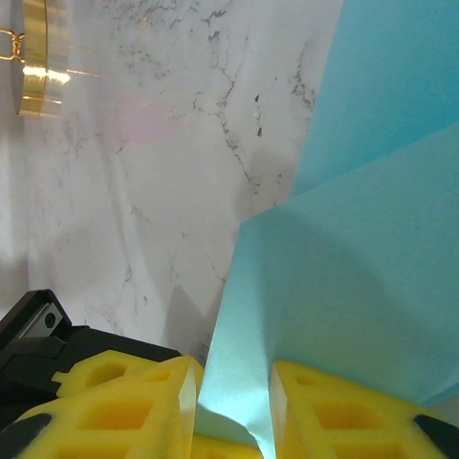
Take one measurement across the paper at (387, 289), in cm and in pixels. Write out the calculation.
True span ≈ 4.1 cm
Edge pixels: (339, 179), (436, 398)
Span in pixels = √((436 − 339)² + (398 − 179)²) = 240 px
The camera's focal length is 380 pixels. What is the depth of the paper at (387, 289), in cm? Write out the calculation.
Distance = focal length × true span / span in pixels = 380 × 4.1 / 240 = 6.5 cm
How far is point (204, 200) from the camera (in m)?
0.141
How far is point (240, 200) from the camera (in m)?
0.122
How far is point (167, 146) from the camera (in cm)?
16.4
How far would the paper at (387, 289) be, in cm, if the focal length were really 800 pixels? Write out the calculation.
Distance = focal length × true span / span in pixels = 800 × 4.1 / 240 = 13.7 cm
